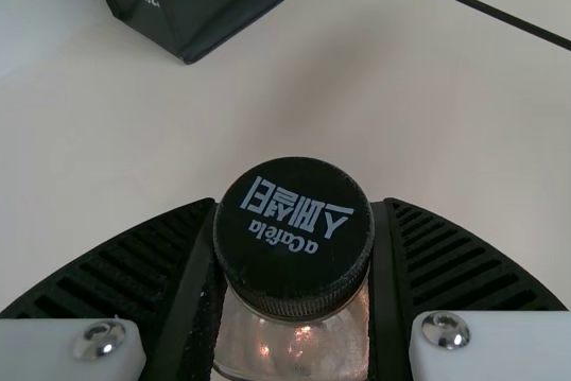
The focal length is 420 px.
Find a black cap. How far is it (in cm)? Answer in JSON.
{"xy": [293, 221], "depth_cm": 10.4}
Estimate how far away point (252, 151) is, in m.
0.381
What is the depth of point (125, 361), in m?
0.065
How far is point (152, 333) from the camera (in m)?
0.076
